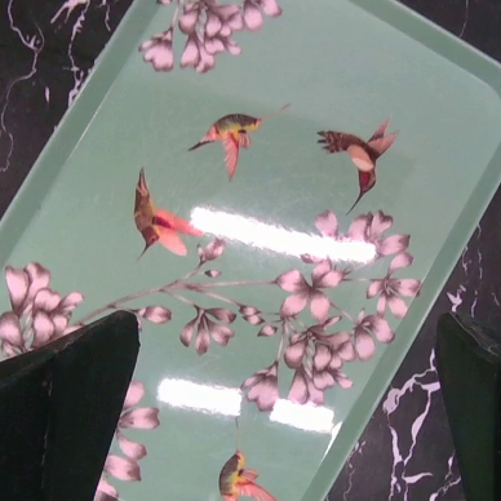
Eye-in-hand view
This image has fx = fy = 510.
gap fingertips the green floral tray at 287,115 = 279mm
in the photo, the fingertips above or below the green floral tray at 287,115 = below
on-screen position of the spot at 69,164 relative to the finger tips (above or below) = above
